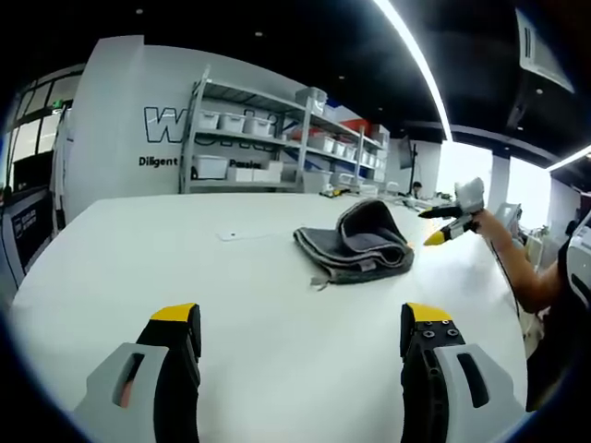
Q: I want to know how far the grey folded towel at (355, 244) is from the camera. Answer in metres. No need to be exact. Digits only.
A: 0.32
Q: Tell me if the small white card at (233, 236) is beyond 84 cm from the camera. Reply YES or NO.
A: NO
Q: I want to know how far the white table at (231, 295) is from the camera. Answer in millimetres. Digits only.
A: 218
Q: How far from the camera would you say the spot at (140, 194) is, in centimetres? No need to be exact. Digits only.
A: 182
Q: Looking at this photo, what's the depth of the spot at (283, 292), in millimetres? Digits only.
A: 244
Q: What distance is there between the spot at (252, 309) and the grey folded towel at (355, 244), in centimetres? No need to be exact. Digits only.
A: 20
